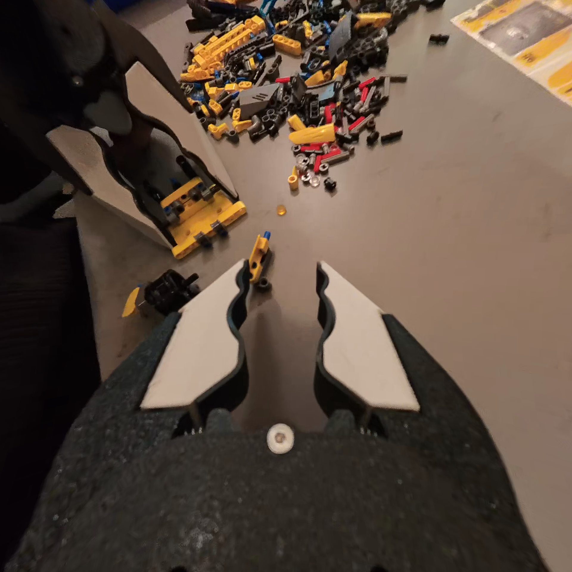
- Give me the range from the camera to pixel (425, 124). (in cm) Just the number.
= 19.3
- whats closer to the camera pixel (266, 417) or pixel (421, 102)
= pixel (266, 417)
- Is the gap between the camera and pixel (61, 284) smaller than 40 centimeters?
= Yes
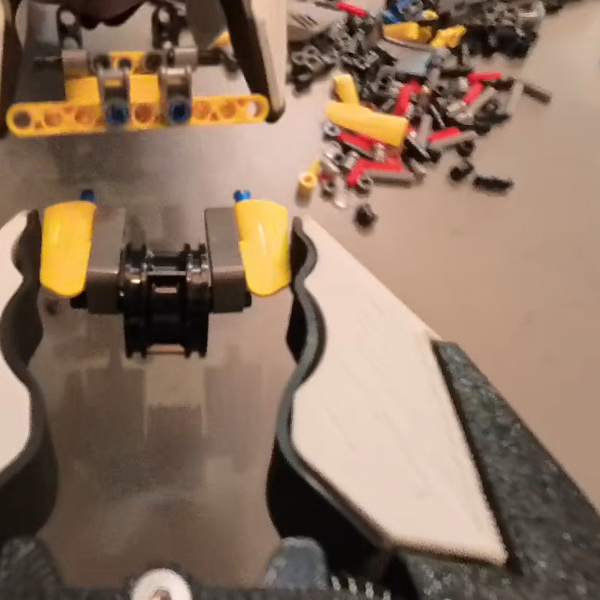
- Give me the range from the camera to pixel (118, 172). (in cm) Just the number.
= 23.9
- whats closer to the camera pixel (279, 194) or pixel (436, 374)
= pixel (436, 374)
- Is the gap between the camera and pixel (228, 554) smaller than 43 centimeters?
= Yes
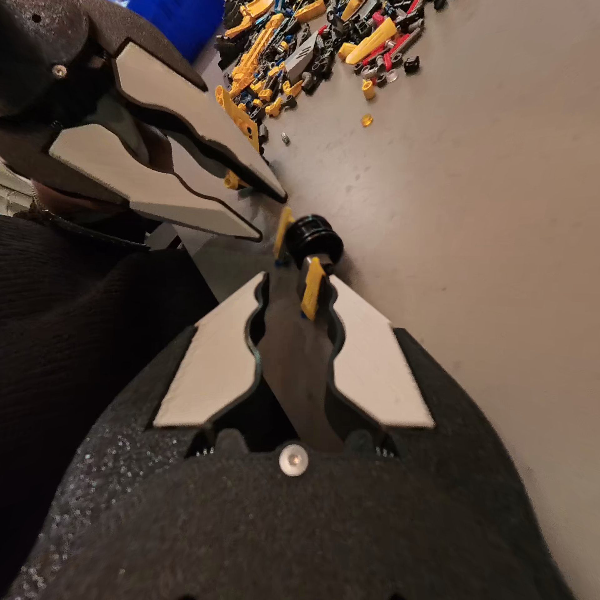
- Give me the range from the camera to pixel (126, 127). (in cm) Just the number.
= 14.7
- whats closer to the camera pixel (390, 297) or pixel (421, 88)
= pixel (390, 297)
- Is the gap between the camera and pixel (100, 357) smaller than 7 centimeters?
= No
